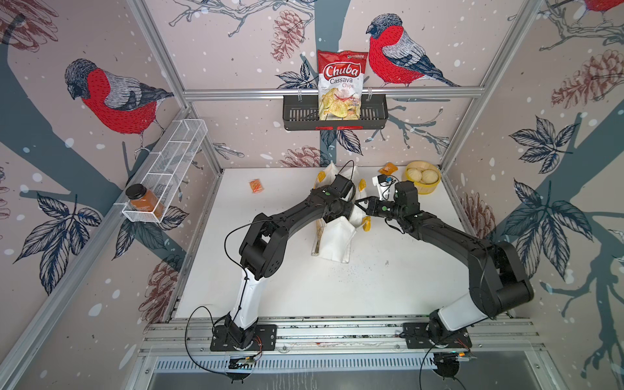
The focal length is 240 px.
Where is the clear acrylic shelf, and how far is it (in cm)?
(182, 138), 91.0 cm
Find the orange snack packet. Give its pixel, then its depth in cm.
(256, 186), 113.7 cm
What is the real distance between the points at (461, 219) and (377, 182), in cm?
51.8
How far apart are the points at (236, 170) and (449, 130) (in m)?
1.094
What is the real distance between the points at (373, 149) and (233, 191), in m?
0.729
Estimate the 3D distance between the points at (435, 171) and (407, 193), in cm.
55.2
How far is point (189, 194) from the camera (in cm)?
103.6
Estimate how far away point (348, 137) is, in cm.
117.0
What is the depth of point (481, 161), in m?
0.992
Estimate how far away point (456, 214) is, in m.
1.059
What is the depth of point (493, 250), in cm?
49.1
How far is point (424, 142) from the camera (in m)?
1.195
